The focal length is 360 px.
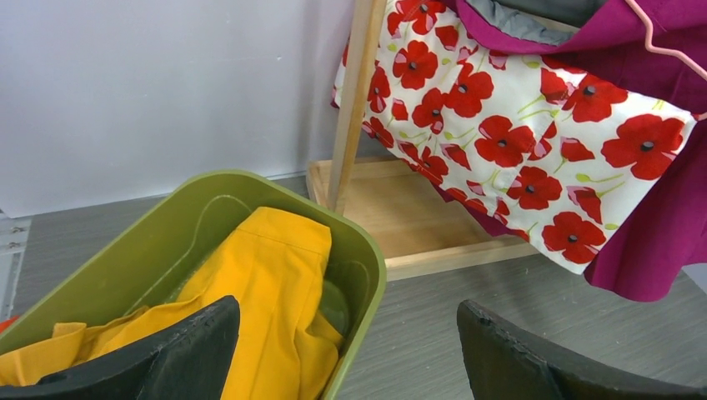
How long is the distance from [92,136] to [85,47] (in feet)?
0.437

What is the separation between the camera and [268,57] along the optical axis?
530 millimetres

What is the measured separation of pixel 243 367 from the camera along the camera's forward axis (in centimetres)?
36.7

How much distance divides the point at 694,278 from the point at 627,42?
593mm

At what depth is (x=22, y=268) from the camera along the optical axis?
49.9 centimetres

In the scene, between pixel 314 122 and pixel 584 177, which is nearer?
pixel 584 177

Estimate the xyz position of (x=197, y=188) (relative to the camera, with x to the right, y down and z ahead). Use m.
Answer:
(-0.195, -0.018, 0.449)

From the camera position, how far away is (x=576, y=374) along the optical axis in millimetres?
66

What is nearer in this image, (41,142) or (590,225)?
(590,225)

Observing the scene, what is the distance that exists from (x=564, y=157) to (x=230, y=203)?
0.405m

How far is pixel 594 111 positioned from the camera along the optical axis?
0.331 metres

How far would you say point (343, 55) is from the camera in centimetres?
55.2

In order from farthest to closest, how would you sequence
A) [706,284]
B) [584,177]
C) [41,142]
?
[706,284]
[41,142]
[584,177]

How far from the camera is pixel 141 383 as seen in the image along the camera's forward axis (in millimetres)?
74

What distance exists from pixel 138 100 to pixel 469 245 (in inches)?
21.23

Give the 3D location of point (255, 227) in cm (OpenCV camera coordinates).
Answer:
(-12.1, 3.1, 44.5)

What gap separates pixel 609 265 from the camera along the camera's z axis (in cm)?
38.5

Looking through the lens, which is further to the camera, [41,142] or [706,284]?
[706,284]

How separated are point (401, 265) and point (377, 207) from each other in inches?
5.44

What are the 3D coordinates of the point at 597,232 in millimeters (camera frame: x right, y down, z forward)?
(245, 30, 358)

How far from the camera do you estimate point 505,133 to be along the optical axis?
402mm

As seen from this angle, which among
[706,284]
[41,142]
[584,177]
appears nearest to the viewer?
[584,177]

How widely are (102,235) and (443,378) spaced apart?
1.790ft
